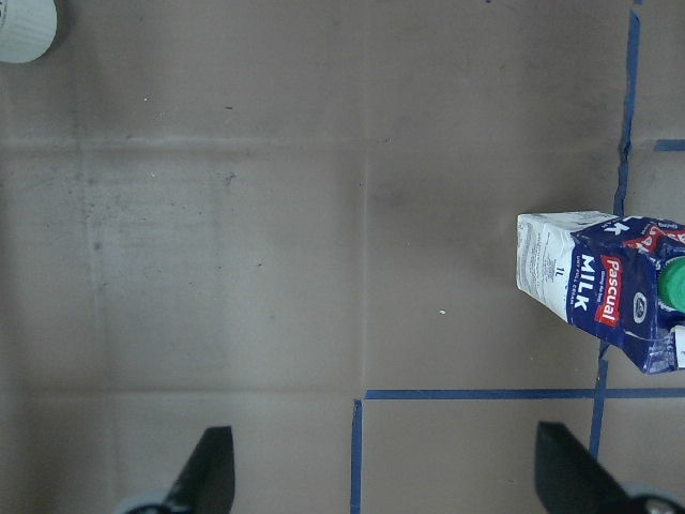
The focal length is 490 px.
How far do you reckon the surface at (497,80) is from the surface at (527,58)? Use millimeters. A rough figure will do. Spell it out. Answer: thirty-two millimetres
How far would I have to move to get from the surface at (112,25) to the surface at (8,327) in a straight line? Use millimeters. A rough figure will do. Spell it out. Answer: two hundred ninety-four millimetres
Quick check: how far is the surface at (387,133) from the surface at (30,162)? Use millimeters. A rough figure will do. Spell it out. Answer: three hundred nineteen millimetres
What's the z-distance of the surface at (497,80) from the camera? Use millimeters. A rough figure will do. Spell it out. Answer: four hundred thirty-two millimetres
